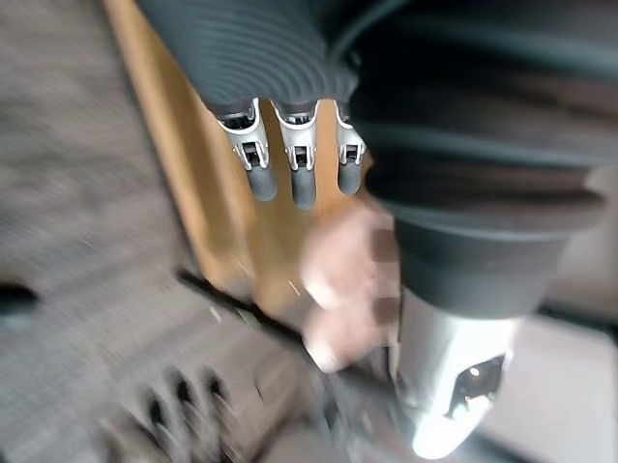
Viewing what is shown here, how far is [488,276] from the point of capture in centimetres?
8.5

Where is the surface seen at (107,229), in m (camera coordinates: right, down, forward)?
(-0.388, -0.004, 0.576)

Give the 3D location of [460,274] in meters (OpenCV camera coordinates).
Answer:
(0.046, 0.013, 0.085)

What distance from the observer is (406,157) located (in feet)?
0.209

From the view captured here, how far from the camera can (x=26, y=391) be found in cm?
51.4

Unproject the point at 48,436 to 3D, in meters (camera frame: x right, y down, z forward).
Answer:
(-0.495, 0.390, 0.548)

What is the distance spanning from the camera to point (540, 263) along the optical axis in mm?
81

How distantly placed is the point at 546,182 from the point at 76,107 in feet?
2.172

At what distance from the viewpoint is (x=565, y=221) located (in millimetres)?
62

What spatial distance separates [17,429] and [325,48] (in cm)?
79.1

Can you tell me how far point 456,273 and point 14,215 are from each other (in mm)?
641

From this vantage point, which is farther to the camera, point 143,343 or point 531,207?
point 143,343

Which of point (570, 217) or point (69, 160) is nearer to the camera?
point (570, 217)

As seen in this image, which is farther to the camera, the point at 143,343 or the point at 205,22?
the point at 143,343

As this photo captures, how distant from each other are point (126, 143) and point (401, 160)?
64.8 centimetres

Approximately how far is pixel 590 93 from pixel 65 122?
25.98 inches

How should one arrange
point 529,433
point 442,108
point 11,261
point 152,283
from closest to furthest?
point 442,108 < point 529,433 < point 11,261 < point 152,283

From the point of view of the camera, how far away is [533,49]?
4.5 cm

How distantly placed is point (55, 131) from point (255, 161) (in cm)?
54.6

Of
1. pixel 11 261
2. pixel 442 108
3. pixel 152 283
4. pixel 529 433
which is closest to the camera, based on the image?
pixel 442 108

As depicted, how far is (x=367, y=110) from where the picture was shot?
0.063m

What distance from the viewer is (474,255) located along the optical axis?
0.081m

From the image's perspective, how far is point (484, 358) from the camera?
0.374 feet
